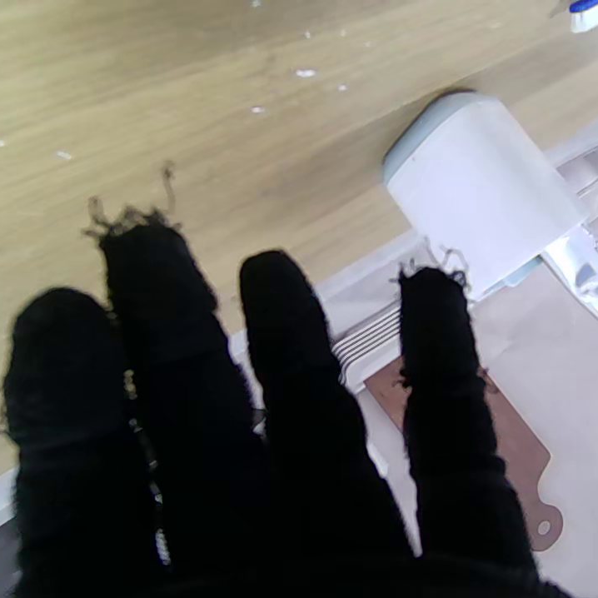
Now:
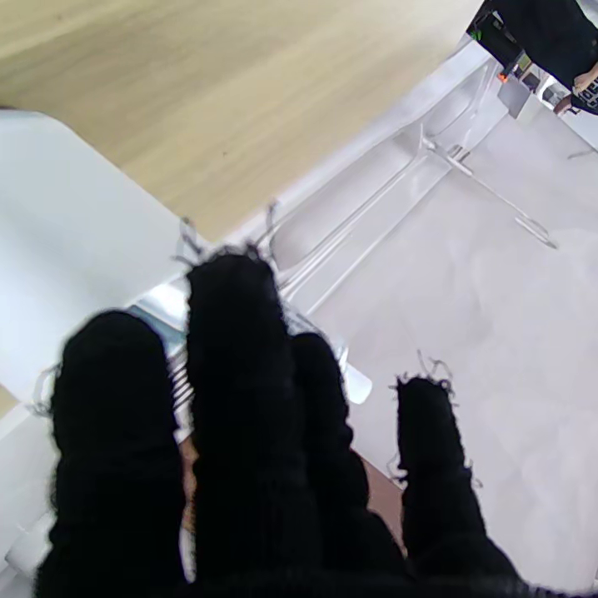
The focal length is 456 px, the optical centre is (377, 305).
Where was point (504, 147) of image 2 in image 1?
out of view
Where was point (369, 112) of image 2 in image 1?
[585, 124]
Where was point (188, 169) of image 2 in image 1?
hidden
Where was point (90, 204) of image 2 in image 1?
[520, 165]
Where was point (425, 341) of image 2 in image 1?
[584, 334]
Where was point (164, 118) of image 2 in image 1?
[507, 110]
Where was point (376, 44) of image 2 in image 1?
out of view
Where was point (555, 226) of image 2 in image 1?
out of view
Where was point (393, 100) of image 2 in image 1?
out of view
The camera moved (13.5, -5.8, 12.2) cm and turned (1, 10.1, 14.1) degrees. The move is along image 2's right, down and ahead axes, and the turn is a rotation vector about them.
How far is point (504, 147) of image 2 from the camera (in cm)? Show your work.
Match in image 1: out of view, so can't triangulate
Depth by eye ≈ 87.4 cm
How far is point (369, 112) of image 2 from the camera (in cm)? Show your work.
Match in image 1: (585, 124)
Lens distortion: small
With the camera's turn undone = (585, 124) rotated by (-1, -10.1, -14.1) degrees = (449, 109)
Disparity in x = 449 - 369 = 80 px
Pixels from centre = 449 - 377 = 72 px
Depth = (focal length × move right - pixels from centre × move ahead) / disparity = (456 × 13.5 - 72 × 12.2) / 80 = (6156 - 878.4) / 80 = 5277.6 / 80 = 66.0 cm
